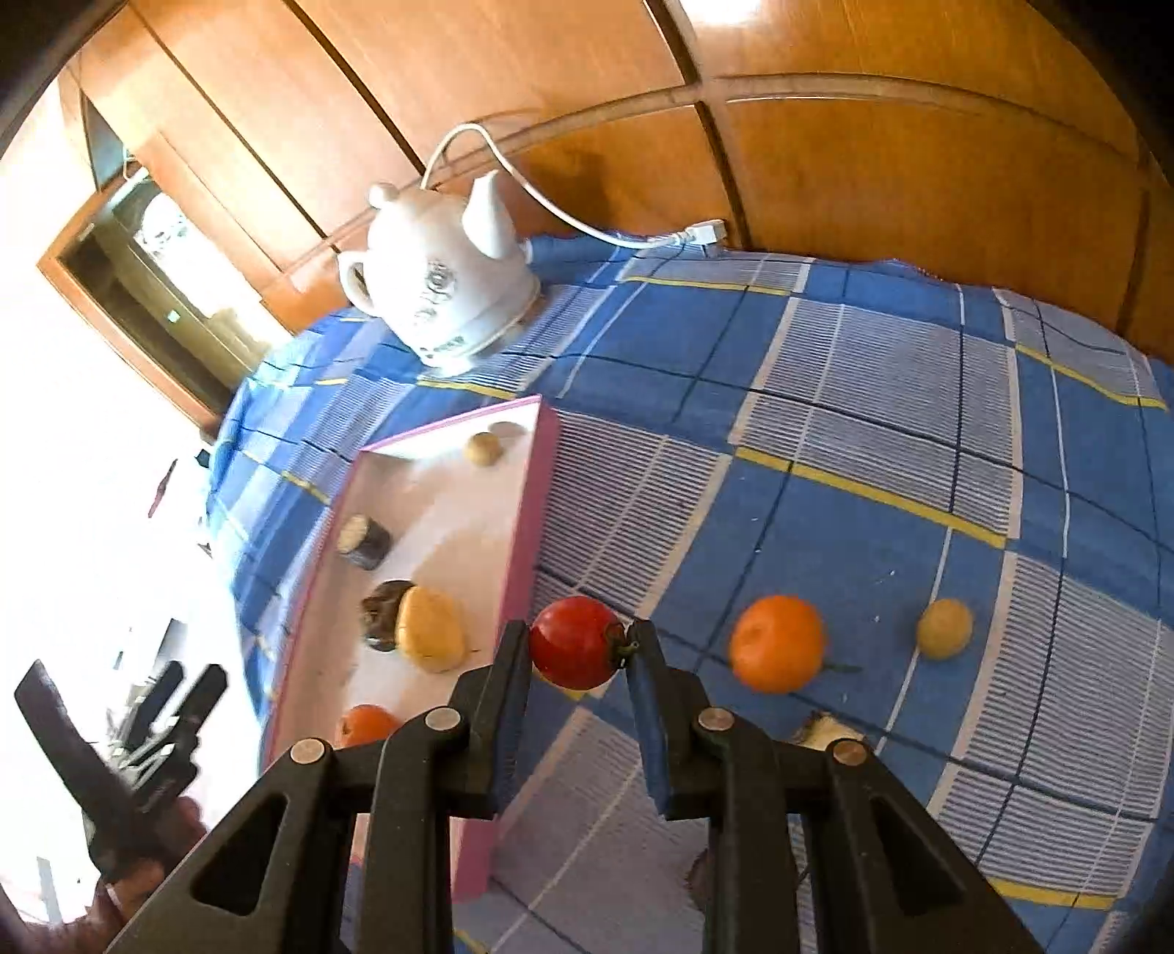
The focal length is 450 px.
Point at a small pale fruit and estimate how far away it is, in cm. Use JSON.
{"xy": [947, 624], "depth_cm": 13.6}
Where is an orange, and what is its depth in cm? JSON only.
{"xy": [776, 643], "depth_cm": 15.6}
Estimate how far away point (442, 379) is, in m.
0.421
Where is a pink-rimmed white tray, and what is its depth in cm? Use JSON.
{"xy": [467, 525], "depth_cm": 29.2}
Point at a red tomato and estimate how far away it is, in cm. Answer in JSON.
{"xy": [577, 637], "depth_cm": 10.4}
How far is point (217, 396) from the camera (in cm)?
291.7
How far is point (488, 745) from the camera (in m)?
0.071
